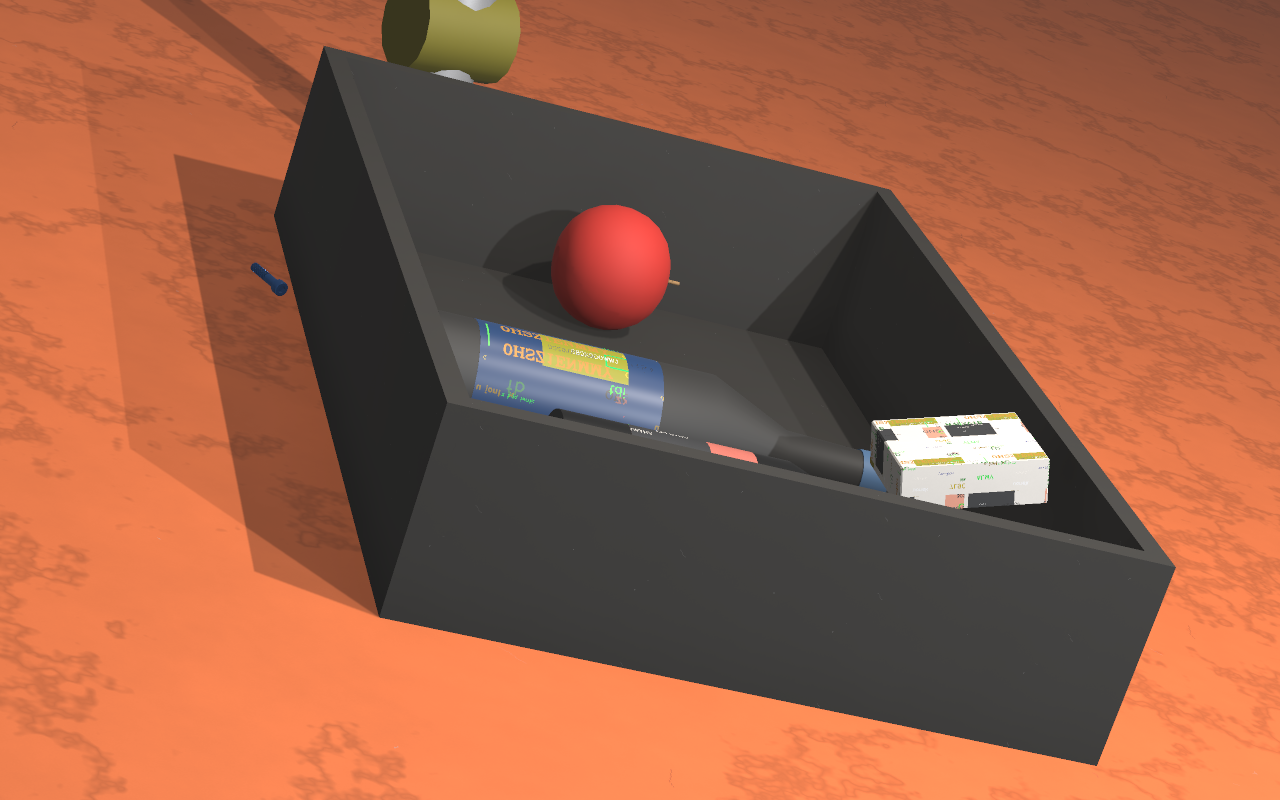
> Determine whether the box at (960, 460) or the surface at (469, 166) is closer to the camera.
the box at (960, 460)
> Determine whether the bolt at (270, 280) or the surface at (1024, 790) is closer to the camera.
the surface at (1024, 790)
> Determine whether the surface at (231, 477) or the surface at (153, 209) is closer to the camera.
the surface at (231, 477)
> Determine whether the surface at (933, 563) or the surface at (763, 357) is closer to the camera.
the surface at (933, 563)
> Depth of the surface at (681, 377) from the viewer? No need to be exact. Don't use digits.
one hundred ninety-nine centimetres
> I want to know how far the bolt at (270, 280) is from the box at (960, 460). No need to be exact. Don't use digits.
forty-nine centimetres
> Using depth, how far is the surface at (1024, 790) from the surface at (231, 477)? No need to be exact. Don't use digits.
forty-five centimetres
